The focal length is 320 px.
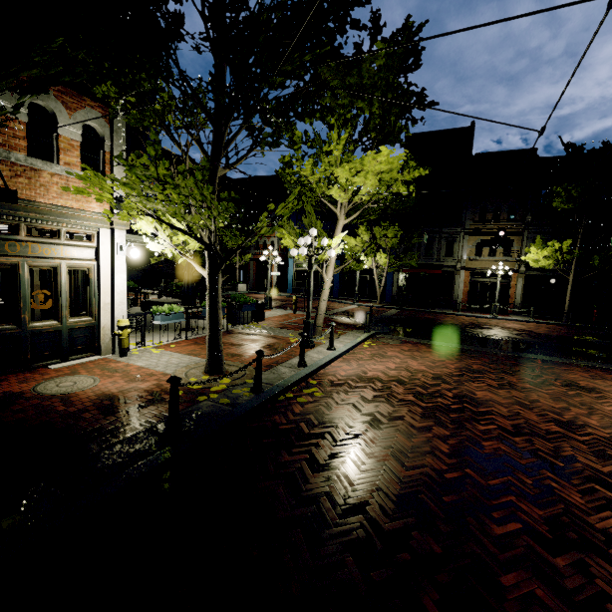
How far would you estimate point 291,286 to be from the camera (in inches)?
1278

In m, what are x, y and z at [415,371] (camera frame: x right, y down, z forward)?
(2.97, 1.77, 8.62)

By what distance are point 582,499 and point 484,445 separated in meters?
1.28

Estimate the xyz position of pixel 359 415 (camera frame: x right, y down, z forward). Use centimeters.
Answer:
(98, 198, 580)

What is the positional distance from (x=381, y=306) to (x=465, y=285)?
24.9 feet

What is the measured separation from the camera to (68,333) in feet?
24.7

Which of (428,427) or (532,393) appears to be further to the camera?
(532,393)

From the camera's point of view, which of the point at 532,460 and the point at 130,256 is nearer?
the point at 532,460

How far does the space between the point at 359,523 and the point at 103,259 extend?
7920 mm

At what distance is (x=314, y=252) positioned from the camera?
32.1 feet

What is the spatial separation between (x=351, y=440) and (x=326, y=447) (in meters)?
0.46

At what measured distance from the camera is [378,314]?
66.5 ft

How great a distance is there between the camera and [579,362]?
1049cm

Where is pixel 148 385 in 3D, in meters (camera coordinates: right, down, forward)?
(-3.13, 1.58, 6.41)

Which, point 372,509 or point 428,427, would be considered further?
point 428,427

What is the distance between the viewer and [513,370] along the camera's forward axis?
30.2ft

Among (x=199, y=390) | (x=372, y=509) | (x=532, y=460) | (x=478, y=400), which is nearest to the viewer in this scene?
(x=372, y=509)

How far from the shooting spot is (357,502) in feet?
11.8

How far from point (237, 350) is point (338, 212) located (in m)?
5.75

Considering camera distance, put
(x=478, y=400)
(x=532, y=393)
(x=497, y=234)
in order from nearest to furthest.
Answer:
(x=478, y=400) → (x=532, y=393) → (x=497, y=234)

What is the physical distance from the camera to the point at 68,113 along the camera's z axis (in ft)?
22.7

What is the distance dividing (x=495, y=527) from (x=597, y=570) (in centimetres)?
80

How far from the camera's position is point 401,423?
5.57 m
